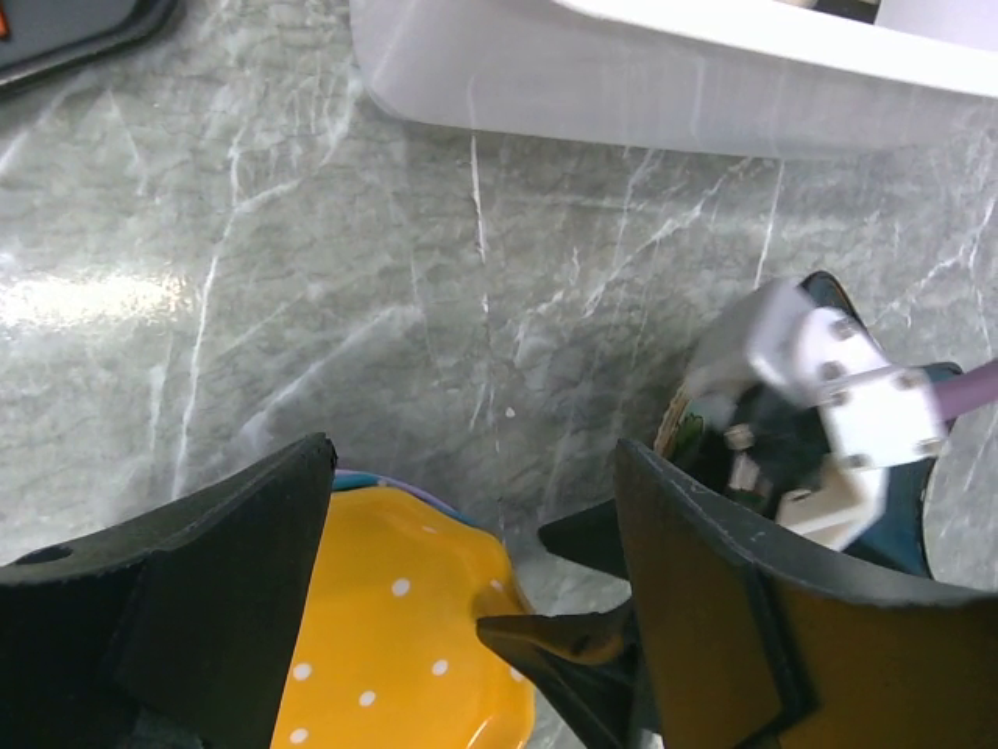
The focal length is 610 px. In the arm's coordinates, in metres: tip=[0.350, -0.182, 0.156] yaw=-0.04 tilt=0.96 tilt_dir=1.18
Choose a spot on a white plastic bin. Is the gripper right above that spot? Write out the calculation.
White plastic bin: at (714, 77)
Where the gripper would land: (348, 415)
Error right in the picture ≈ 0.088 m
Error up in the picture ≈ 0.117 m
Picture right, in the arm's axes = (cos(yaw), sin(yaw)) = (cos(-0.04), sin(-0.04)) = (0.999, -0.040)
Picture up, in the arm's axes = (-sin(yaw), cos(yaw)) = (0.040, 0.999)
Move = error right * picture right + error up * picture up = 0.088 * (0.999, -0.040) + 0.117 * (0.040, 0.999) = (0.093, 0.113) m
New position = tip + move = (0.350, -0.182) + (0.093, 0.113) = (0.443, -0.069) m
Distance to move = sqrt(0.093^2 + 0.113^2) = 0.146 m
Lined up (within 0.02 m)? 0.146 >= 0.02, so no
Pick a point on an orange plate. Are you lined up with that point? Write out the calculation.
Orange plate: at (393, 670)
Where the gripper would land: (348, 415)
Error right in the picture ≈ 0.011 m
Error up in the picture ≈ -0.103 m
Picture right, in the arm's axes = (cos(yaw), sin(yaw)) = (cos(-0.04), sin(-0.04)) = (0.999, -0.040)
Picture up, in the arm's axes = (-sin(yaw), cos(yaw)) = (0.040, 0.999)
Move = error right * picture right + error up * picture up = 0.011 * (0.999, -0.040) + (-0.103) * (0.040, 0.999) = (0.007, -0.103) m
New position = tip + move = (0.350, -0.182) + (0.007, -0.103) = (0.357, -0.285) m
Distance to move = sqrt(0.007^2 + (-0.103)^2) = 0.103 m
Lined up (within 0.02 m)? 0.103 >= 0.02, so no
